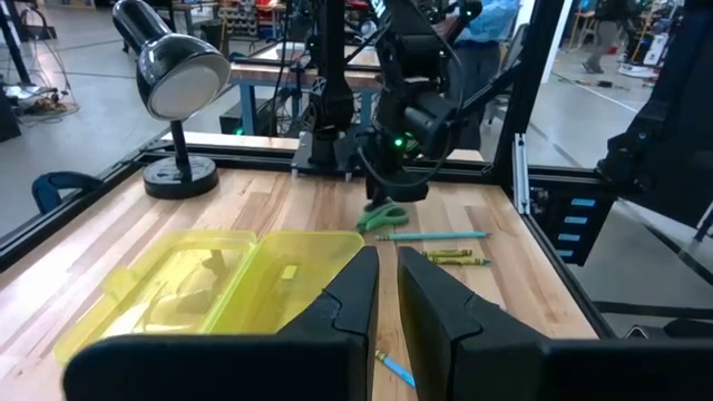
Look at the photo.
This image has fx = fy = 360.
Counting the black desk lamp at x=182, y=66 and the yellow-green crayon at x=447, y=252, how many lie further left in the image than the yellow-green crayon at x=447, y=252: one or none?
one
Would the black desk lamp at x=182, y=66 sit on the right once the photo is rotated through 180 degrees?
yes
